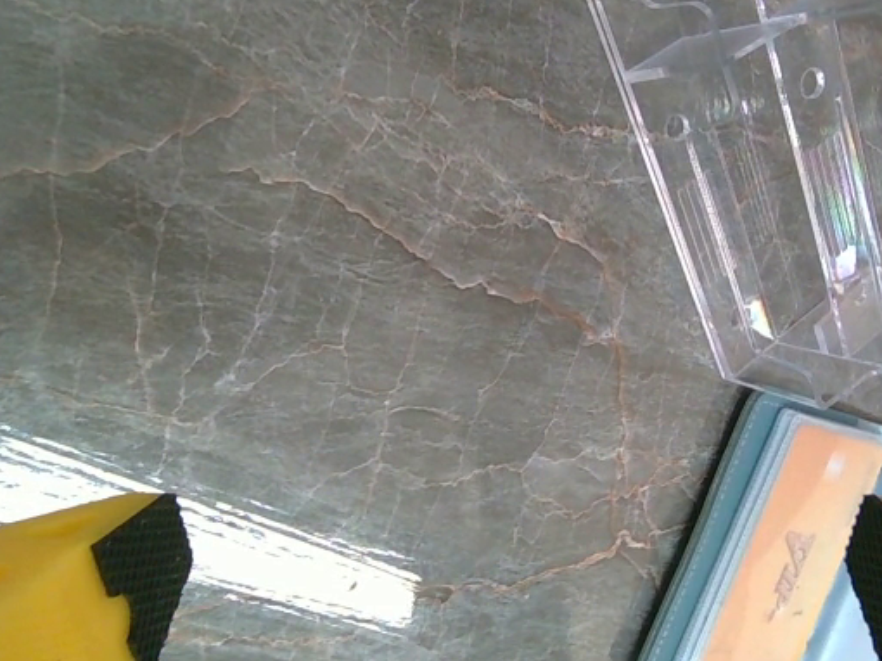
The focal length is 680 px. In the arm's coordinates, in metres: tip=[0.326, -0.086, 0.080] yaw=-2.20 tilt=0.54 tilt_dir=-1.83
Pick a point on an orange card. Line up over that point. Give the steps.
Orange card: at (784, 577)
Where the gripper would land: (367, 361)
Offset right in the picture ≈ 0.130 m
Offset up in the picture ≈ -0.101 m
Picture right, in the arm's axes = (cos(yaw), sin(yaw)) = (cos(-2.20), sin(-2.20)) = (-0.589, -0.808)
Picture up, in the arm's axes = (-sin(yaw), cos(yaw)) = (0.808, -0.589)
Move = offset right × picture right + offset up × picture up = 0.130 × (-0.589, -0.808) + (-0.101) × (0.808, -0.589) = (-0.158, -0.046) m
Goal = tip + move = (0.326, -0.086) + (-0.158, -0.046) = (0.168, -0.132) m
Distance to move = √((-0.158)² + (-0.046)²) = 0.165 m
Lined up to begin with (within 0.02 m)? 0.165 ≥ 0.02, so no
